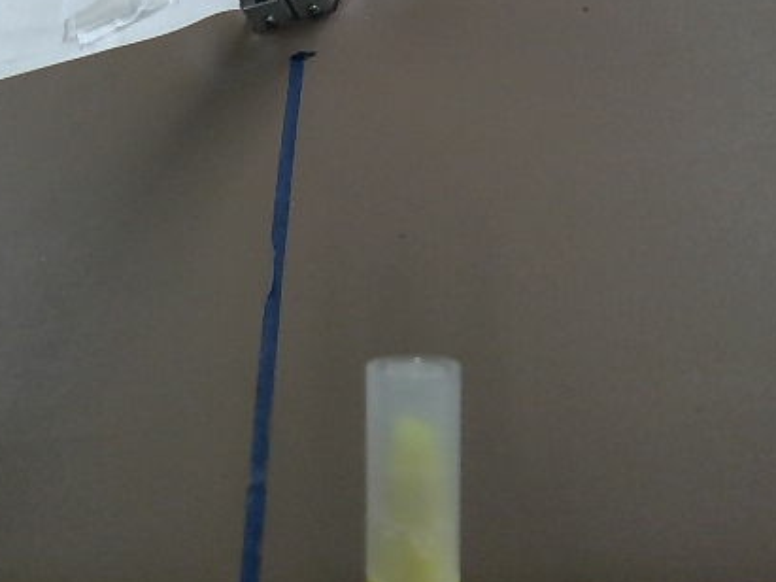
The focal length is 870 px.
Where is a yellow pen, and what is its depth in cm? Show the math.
Pixel: (412, 390)
Opposite edges: (367, 505), (457, 505)
Size in pixels = 457 − 367 = 90 px
Actual size ≈ 1.4 cm
Depth = focal length × actual size ÷ size in pixels = 870 × 1.4 ÷ 90 = 13.5 cm
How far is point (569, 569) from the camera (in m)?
0.35
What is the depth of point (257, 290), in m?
0.49
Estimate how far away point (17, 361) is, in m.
0.52
